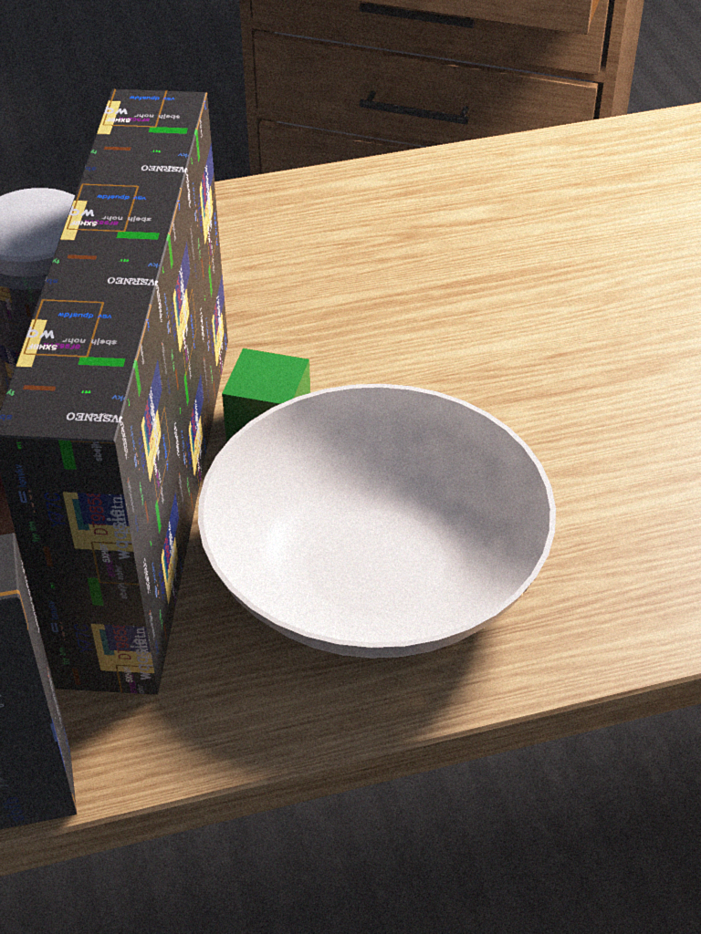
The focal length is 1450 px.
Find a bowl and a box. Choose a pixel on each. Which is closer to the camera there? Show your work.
Bowl: pixel (376, 519), depth ≈ 85.6 cm
Box: pixel (120, 395), depth ≈ 65.8 cm
Comparison: 65.8 < 85.6
Closer to the camera: box
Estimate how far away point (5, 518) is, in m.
0.862
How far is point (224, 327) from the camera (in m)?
0.950
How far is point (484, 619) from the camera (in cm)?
74.2
